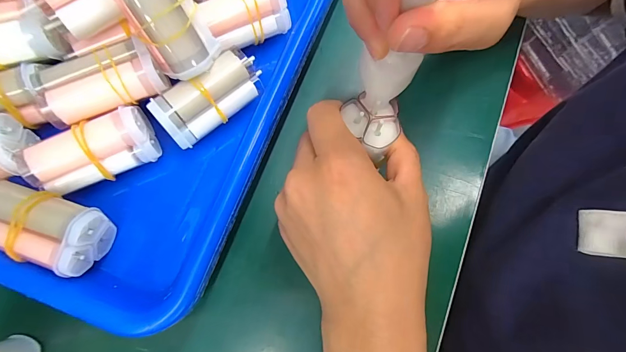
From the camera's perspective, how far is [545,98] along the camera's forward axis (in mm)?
605

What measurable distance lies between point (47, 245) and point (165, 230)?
0.056 meters

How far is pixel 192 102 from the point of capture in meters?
0.194

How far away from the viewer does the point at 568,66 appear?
527mm

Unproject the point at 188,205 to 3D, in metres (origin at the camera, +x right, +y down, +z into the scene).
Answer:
(-0.079, 0.019, 0.212)

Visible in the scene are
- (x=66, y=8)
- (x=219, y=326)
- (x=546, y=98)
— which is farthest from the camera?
(x=546, y=98)

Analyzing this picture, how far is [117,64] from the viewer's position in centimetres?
18.7

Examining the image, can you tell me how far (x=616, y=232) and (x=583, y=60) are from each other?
460 mm

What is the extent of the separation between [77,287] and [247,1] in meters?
0.191

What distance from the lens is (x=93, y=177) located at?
19.4cm

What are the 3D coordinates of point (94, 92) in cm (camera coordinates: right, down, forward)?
(-12.0, -4.6, 18.4)

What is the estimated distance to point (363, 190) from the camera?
0.483ft

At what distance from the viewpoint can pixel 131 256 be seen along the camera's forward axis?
0.194m

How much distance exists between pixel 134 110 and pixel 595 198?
0.265 metres

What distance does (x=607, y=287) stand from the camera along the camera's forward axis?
16.4cm

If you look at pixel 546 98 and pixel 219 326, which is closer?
pixel 219 326

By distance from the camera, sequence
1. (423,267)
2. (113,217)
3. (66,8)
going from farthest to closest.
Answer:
(113,217), (66,8), (423,267)

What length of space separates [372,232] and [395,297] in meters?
0.031

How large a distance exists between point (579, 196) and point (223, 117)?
0.213 m

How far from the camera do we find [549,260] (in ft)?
0.615

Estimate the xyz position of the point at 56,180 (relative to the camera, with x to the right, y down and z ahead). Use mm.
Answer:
(-144, 3, 187)

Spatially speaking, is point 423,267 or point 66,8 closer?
point 423,267

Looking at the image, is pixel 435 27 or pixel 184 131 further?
pixel 184 131
